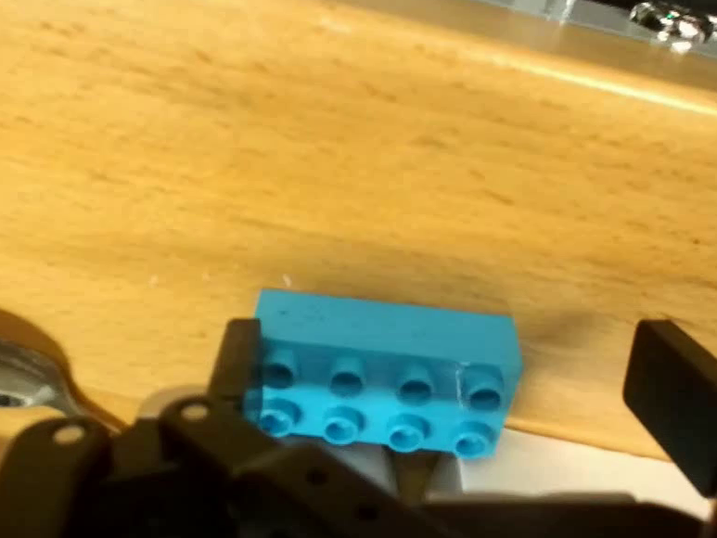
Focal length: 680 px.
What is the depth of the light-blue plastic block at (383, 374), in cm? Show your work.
Physical span ≈ 3.4 cm
Endpoints: (376, 444), (392, 303)
Apparent span = √((392 - 376)² + (444 - 303)²) = 142 px
Depth = focal length × physical span / apparent span = 680 × 3.4 / 142 = 16.3 cm
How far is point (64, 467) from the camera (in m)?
0.098
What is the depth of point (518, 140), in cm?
14.0
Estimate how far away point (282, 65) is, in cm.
13.5
